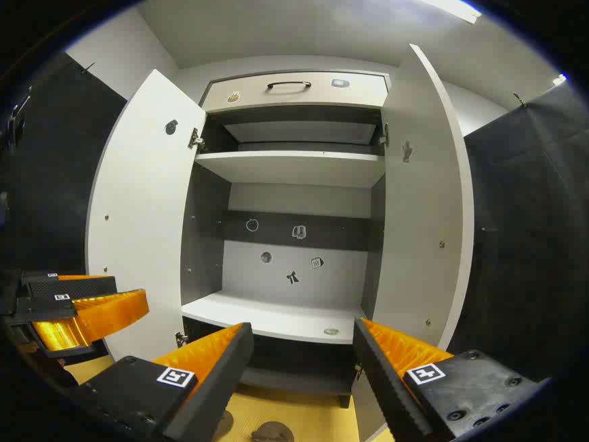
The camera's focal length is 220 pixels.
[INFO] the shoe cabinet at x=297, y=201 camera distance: 72.7cm
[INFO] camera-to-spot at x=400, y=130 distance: 32.9cm
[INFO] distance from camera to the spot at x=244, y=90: 50.3cm
